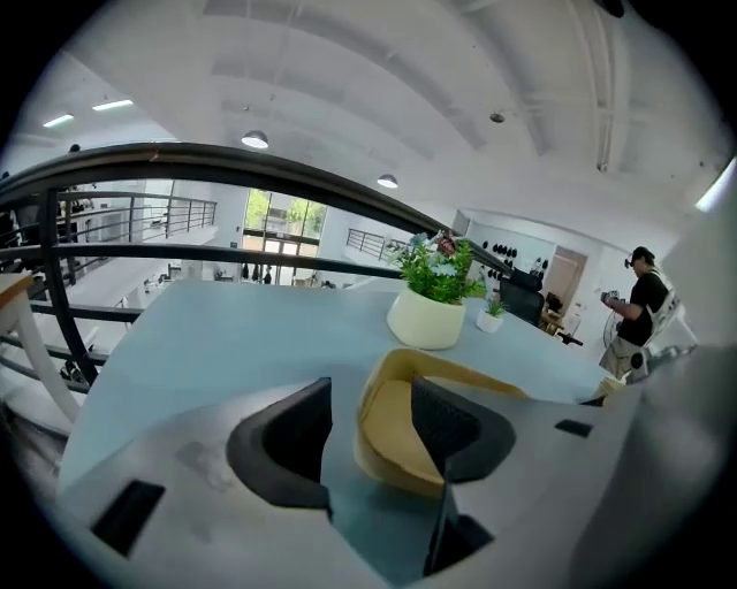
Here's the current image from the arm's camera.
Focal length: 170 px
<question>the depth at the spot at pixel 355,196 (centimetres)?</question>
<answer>40.9</answer>
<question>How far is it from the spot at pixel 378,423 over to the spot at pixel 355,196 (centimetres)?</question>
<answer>45.8</answer>
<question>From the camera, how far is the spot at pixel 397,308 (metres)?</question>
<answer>0.279</answer>
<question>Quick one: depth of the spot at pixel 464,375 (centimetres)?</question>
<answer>14.1</answer>
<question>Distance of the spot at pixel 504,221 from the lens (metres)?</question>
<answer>3.698</answer>
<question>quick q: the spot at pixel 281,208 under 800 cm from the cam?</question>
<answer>Yes</answer>
